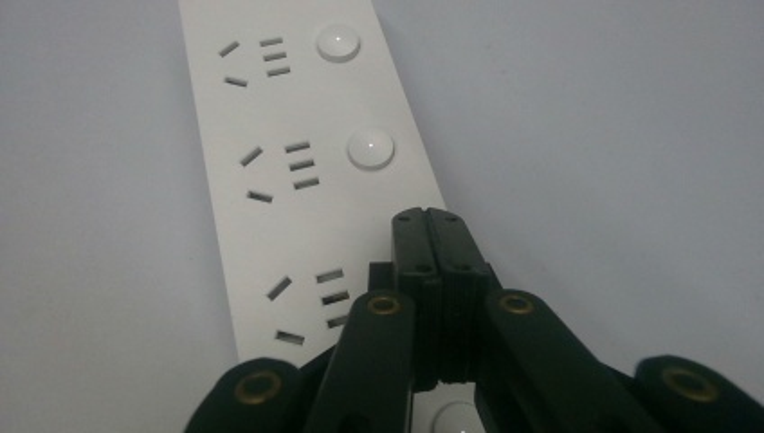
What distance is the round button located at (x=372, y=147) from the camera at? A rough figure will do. 12 cm
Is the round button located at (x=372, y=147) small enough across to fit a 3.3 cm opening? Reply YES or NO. YES
